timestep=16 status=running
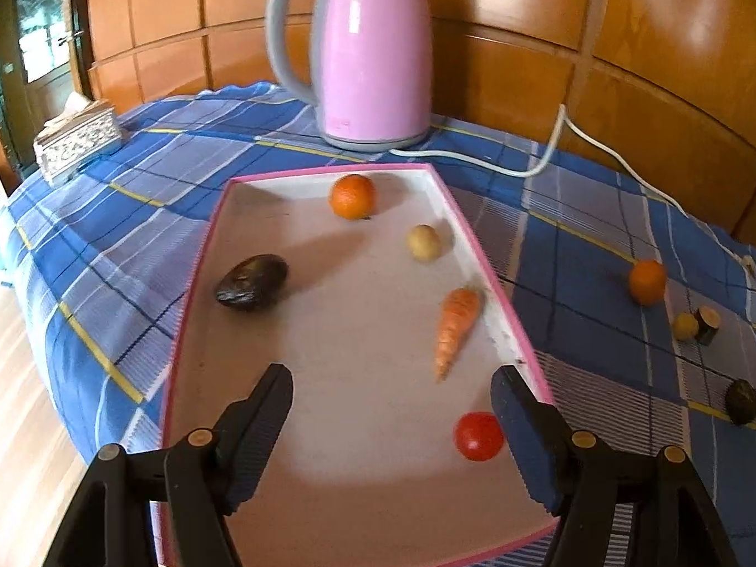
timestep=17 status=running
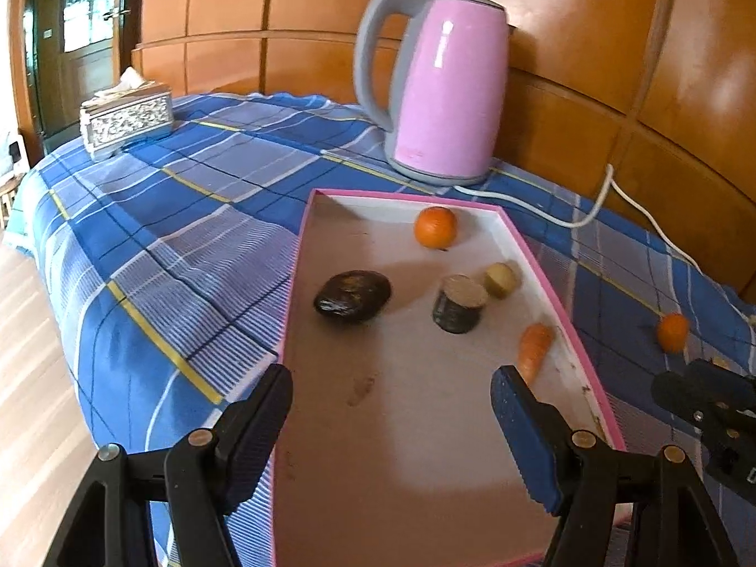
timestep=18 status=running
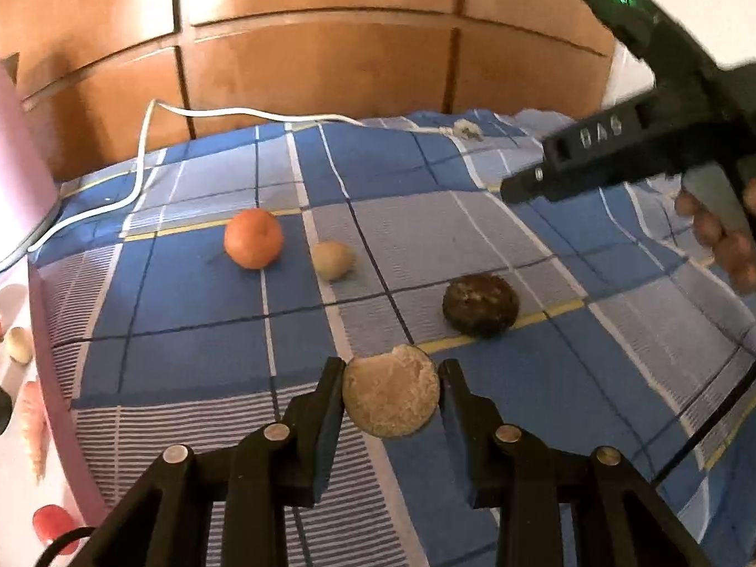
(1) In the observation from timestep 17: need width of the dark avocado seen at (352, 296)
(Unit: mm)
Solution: 47 millimeters
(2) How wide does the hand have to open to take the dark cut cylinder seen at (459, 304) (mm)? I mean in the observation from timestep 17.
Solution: Around 32 millimeters, I'd say.
